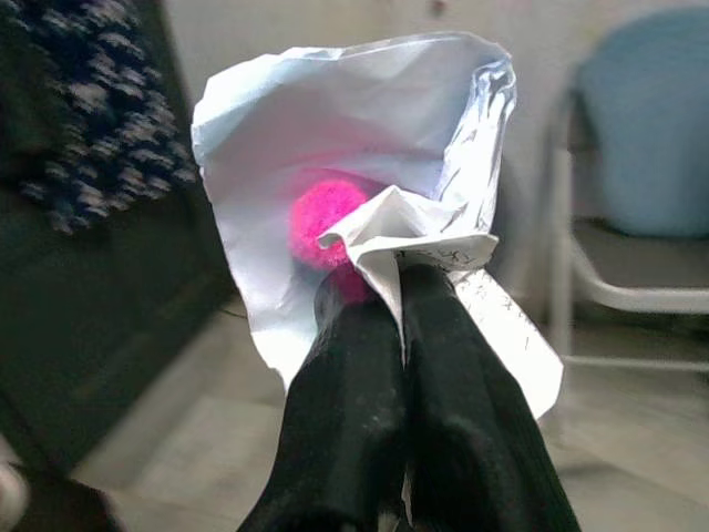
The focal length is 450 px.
Camera distance of the spot at 413,167? Report lengths in metres. Round it. Answer: 0.11
distance from camera to the spot at 1,204? Report lengths in metres. Round it. Answer: 0.85
How distant is the spot at 655,244 from the spot at 674,425? Report lengths in metres. Round it. Answer: 0.37
quick q: the spot at 449,328 under 0.04 m from the cam? Answer: No
Which one's further back, the spot at 420,51 or the spot at 655,244? Answer: spot at 655,244
